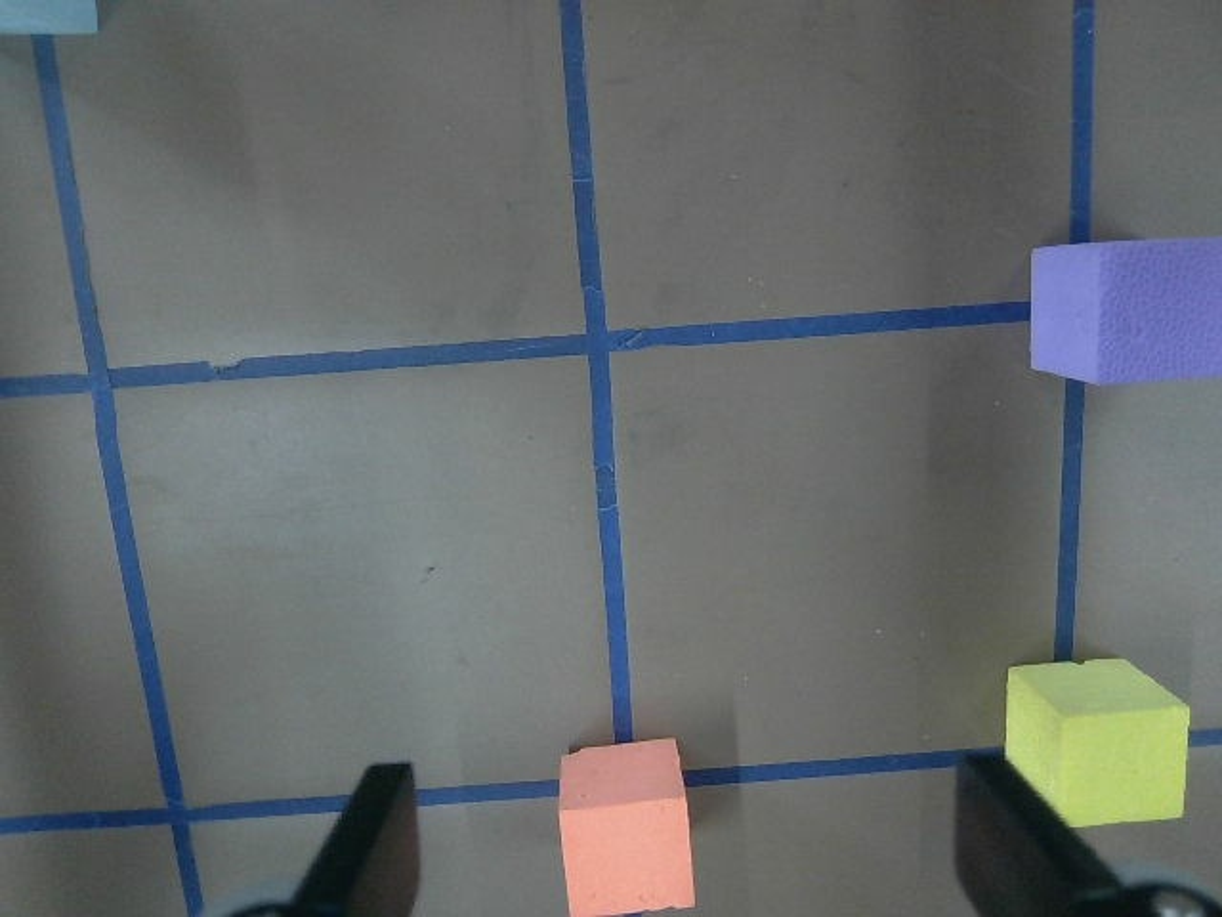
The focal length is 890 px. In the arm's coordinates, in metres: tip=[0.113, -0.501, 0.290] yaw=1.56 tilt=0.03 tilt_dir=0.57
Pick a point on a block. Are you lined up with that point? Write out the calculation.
Block: at (625, 835)
Where the gripper would land: (631, 494)
Error right in the image ~ -0.007 m
Error up in the image ~ -0.155 m
Image right, in the arm's axes = (cos(yaw), sin(yaw)) = (cos(1.56), sin(1.56)) = (0.011, 1.000)
Image up, in the arm's axes = (-sin(yaw), cos(yaw)) = (-1.000, 0.011)
Move = error right * image right + error up * image up = -0.007 * (0.011, 1.000) + (-0.155) * (-1.000, 0.011) = (0.155, -0.009) m
Goal = tip + move = (0.113, -0.501) + (0.155, -0.009) = (0.268, -0.510) m
Length of the move = sqrt(0.155**2 + (-0.009)**2) = 0.155 m
Lined up (within 0.02 m)? 0.155 >= 0.02, so no
